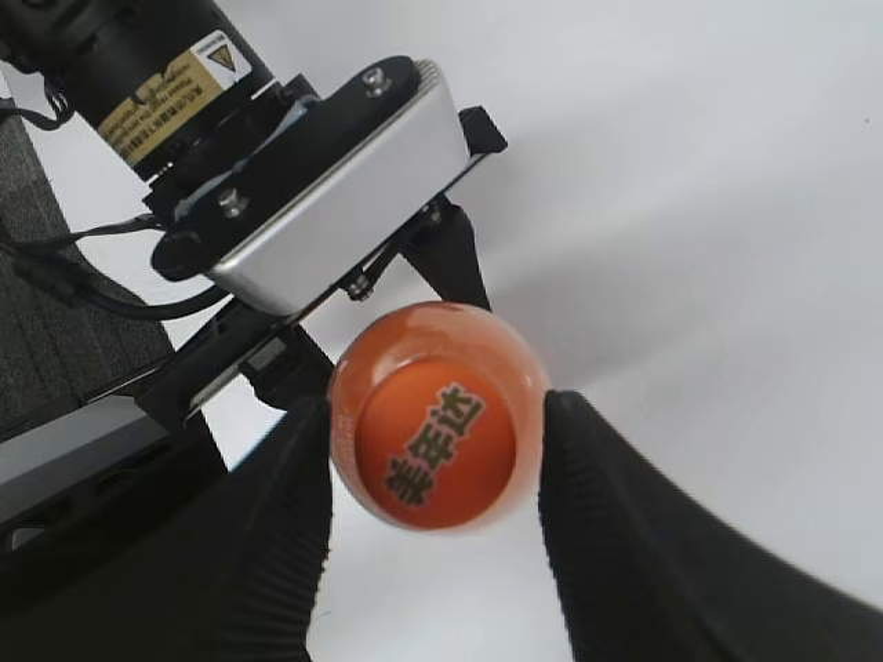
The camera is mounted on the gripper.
| measured fingertip distance to the cap located at (435, 440) | 0.5 cm |
